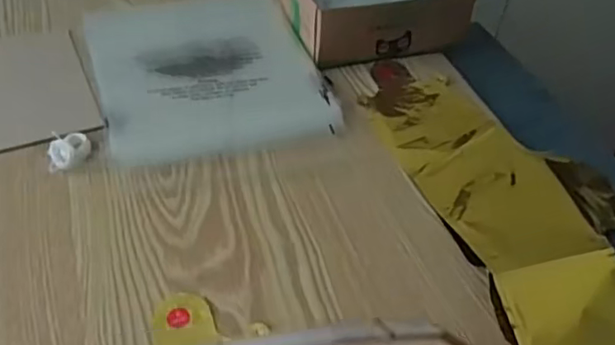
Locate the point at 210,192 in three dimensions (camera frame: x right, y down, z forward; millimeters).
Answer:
(-80, 17, 509)

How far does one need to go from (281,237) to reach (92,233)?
0.471ft

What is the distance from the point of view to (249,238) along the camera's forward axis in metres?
0.48

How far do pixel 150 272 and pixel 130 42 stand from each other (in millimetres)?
281

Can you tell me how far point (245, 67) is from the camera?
624 millimetres

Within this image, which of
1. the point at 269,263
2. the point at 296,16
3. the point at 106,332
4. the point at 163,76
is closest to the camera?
the point at 106,332

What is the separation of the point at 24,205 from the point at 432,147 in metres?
0.35

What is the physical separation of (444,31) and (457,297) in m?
0.33

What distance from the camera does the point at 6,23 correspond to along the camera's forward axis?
2.172 feet

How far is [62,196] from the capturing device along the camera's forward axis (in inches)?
19.65

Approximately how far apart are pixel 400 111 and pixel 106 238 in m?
0.29

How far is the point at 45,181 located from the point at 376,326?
1.013 feet

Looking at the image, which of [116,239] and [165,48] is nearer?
[116,239]

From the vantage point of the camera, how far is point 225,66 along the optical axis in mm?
623

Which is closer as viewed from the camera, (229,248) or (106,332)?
(106,332)

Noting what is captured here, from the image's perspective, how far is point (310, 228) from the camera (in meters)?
0.49

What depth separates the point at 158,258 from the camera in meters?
0.46

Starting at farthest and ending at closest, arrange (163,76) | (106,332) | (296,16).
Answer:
(296,16) → (163,76) → (106,332)

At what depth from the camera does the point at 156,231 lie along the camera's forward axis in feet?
1.57

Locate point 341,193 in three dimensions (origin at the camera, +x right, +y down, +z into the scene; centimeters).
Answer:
(2.9, 1.8, 51.5)

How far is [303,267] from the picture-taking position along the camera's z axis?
0.46 m

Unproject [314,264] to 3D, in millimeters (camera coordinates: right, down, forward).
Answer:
(6, 70, 467)

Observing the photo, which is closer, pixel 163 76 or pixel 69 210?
pixel 69 210
